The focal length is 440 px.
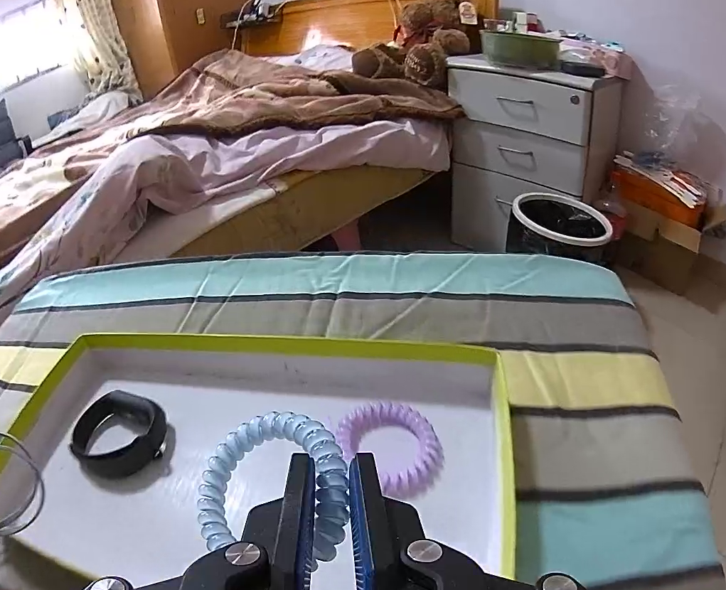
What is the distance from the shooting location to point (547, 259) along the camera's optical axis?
0.332 meters

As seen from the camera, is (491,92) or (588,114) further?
(491,92)

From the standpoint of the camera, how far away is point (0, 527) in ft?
0.510

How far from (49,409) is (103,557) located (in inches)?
4.70

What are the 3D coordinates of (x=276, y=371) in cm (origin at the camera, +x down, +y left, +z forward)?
(4.5, 5.1, 25.4)

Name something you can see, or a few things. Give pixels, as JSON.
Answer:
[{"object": "pale blue spiral hair tie", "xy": [253, 458]}, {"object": "lilac spiral hair tie", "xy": [392, 443]}]

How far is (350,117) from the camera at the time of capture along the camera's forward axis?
1007mm

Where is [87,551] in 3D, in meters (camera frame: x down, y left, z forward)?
(0.129, 0.143, 0.164)

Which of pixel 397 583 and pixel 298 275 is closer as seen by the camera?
pixel 397 583

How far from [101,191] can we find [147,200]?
11.6 centimetres

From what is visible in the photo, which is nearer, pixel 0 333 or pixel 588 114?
pixel 0 333

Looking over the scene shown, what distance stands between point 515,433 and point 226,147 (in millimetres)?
838

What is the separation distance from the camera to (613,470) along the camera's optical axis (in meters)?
0.189

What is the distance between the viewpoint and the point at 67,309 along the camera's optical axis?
0.355 meters

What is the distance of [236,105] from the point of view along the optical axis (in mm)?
987

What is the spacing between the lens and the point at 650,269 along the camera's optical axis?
1.135 m

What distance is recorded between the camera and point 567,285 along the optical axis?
1.029ft

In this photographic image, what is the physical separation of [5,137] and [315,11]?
1.836 m
